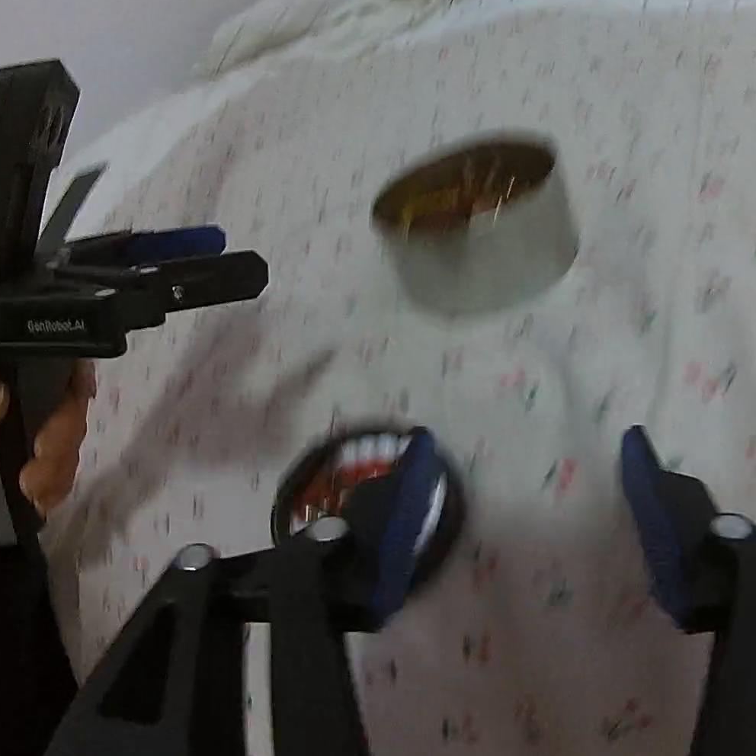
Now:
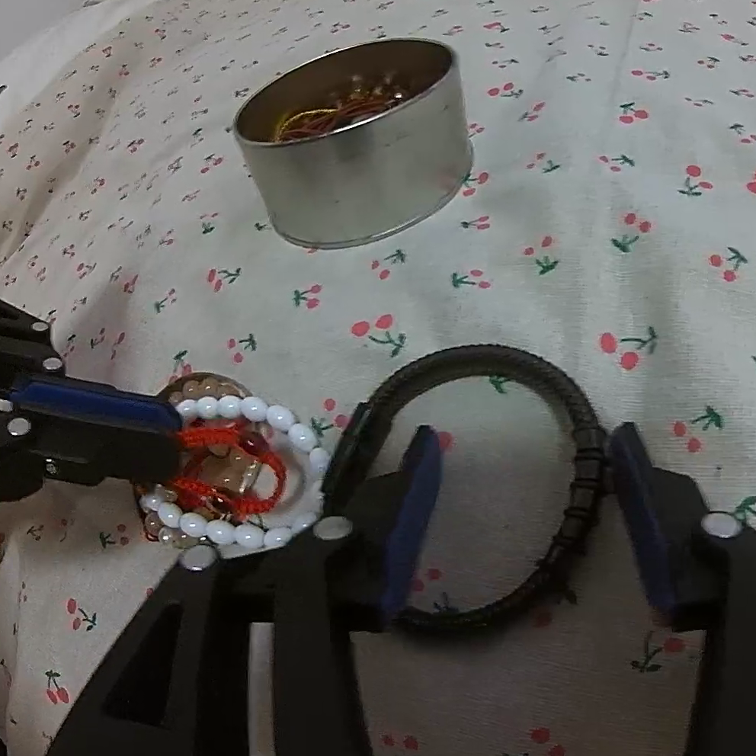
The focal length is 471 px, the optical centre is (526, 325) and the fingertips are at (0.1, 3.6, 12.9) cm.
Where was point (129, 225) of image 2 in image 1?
[269, 302]
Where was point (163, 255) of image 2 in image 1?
[309, 330]
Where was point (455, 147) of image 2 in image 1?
[565, 228]
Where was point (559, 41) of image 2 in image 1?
[640, 119]
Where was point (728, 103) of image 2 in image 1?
out of view
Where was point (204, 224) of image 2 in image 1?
[345, 301]
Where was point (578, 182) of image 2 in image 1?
[668, 252]
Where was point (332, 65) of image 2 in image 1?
[448, 163]
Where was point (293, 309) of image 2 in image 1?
[440, 372]
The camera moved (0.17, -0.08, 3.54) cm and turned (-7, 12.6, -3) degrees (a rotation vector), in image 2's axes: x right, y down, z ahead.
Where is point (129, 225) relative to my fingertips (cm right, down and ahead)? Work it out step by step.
Same point in image 1: (269, 302)
Lens distortion: too large to triangulate
Estimated depth ≈ 19.9 cm
Right of the camera ≈ -23.5 cm
Down from the camera ≈ -5.9 cm
Offset = (right, down, depth) - fingertips = (-23.5, -5.9, 19.9) - (0.1, 3.6, 12.9) = (-23.6, -9.5, 7.0) cm
If I closed now, would that point be between the fingertips? no
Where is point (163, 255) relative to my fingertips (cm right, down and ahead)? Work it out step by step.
Same point in image 1: (309, 330)
Lens distortion: too large to triangulate
Estimated depth ≈ 17.5 cm
Right of the camera ≈ -17.6 cm
Down from the camera ≈ -3.4 cm
Offset = (right, down, depth) - fingertips = (-17.6, -3.4, 17.5) - (0.1, 3.6, 12.9) = (-17.7, -7.0, 4.6) cm
If I closed now, would that point be between the fingertips? no
